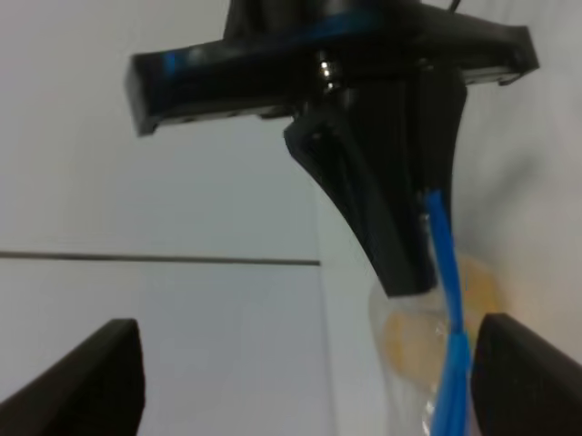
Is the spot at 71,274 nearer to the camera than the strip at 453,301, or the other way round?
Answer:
the strip at 453,301
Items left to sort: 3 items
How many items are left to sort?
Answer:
There are 3 items left to sort.
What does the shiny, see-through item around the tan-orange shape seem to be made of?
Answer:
It seems to be made of clear plastic.
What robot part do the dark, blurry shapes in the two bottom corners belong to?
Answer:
Gripper
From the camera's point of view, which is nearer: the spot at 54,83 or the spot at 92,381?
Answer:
the spot at 92,381
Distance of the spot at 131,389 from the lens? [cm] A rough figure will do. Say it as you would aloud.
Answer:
eleven centimetres
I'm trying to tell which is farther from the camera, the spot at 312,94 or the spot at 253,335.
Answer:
the spot at 253,335
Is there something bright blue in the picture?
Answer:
Yes
